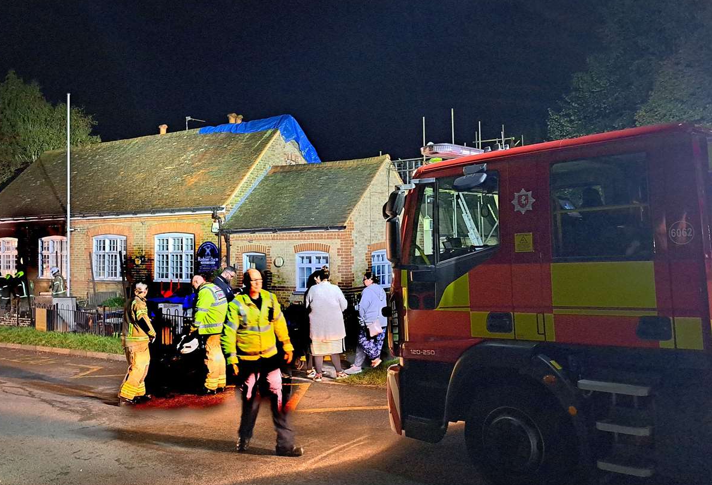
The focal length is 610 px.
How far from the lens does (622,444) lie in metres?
4.48

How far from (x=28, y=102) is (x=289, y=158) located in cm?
1829

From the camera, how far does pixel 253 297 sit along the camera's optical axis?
6513mm

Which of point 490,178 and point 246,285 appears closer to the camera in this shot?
point 490,178

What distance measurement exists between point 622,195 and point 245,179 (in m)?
16.6

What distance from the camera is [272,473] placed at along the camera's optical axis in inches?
225

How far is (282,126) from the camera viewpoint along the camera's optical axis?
22800 millimetres

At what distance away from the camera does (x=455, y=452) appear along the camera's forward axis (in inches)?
247

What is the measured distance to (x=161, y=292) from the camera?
60.0 ft

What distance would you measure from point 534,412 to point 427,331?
1207mm

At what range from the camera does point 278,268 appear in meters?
18.4

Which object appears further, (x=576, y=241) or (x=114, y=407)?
(x=114, y=407)

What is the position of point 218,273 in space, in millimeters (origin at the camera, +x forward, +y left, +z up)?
(9627, 2172, -492)

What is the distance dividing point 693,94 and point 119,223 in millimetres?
18199

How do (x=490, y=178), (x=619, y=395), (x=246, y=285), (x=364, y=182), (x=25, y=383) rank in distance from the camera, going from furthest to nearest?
(x=364, y=182) > (x=25, y=383) > (x=246, y=285) > (x=490, y=178) > (x=619, y=395)

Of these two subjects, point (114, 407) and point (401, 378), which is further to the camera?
point (114, 407)

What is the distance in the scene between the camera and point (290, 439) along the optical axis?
6.31 m

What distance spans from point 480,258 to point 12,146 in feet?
96.7

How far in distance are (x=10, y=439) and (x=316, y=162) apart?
1827 centimetres

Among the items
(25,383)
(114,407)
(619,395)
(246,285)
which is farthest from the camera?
(25,383)

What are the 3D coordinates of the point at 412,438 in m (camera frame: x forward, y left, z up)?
(6.00, -0.55, -1.92)

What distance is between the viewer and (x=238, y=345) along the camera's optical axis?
6.46 m

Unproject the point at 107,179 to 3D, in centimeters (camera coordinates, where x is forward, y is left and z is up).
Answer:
(2402, 978, 248)
